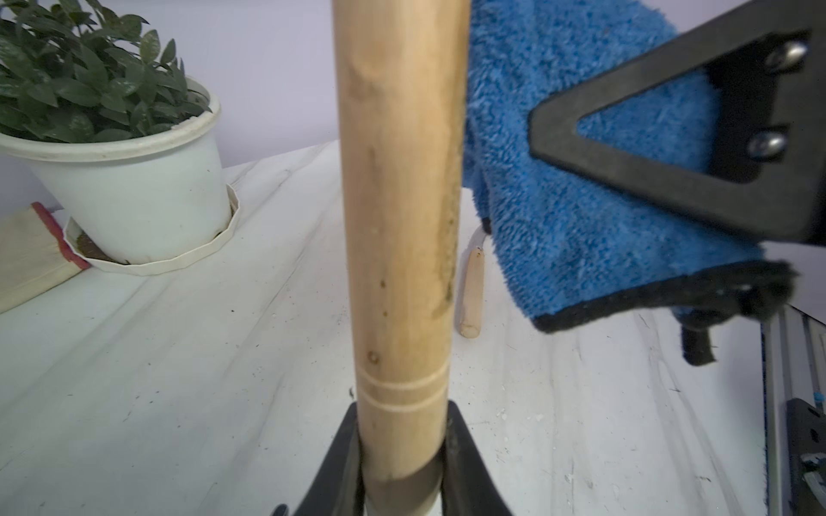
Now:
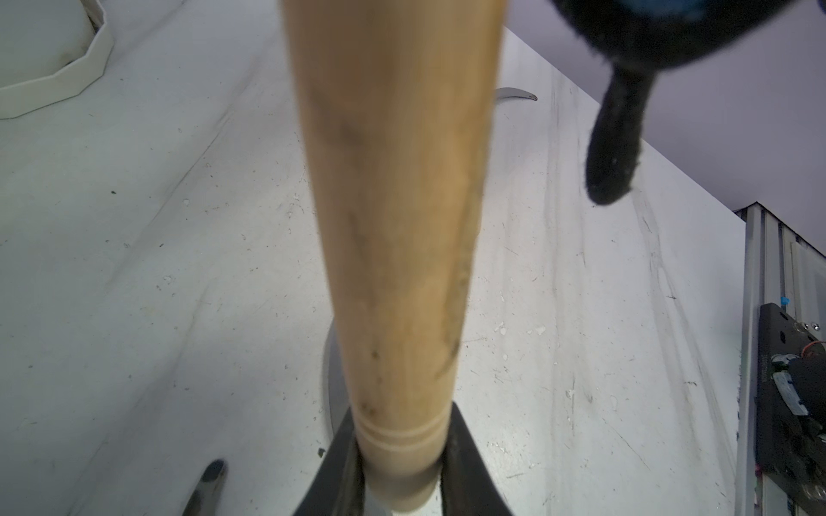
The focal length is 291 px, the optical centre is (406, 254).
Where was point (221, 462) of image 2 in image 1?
[285, 506]
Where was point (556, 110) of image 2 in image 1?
hidden
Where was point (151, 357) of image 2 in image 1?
[246, 424]
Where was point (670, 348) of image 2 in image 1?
[676, 441]
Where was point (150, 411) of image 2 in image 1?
[243, 463]
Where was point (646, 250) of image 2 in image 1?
[644, 345]
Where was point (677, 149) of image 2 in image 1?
hidden
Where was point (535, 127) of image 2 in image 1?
hidden
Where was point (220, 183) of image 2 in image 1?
[295, 302]
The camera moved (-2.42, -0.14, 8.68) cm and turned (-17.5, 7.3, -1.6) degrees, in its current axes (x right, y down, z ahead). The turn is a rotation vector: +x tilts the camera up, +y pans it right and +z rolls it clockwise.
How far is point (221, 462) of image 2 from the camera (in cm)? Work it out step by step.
Same point in image 1: (285, 506)
Lens distortion: small, but non-square pixels can throw off triangulation
Depth by eye ≈ 14.7 cm
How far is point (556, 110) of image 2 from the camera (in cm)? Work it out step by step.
Same point in image 1: hidden, so can't triangulate
Depth by eye ≈ 41.2 cm
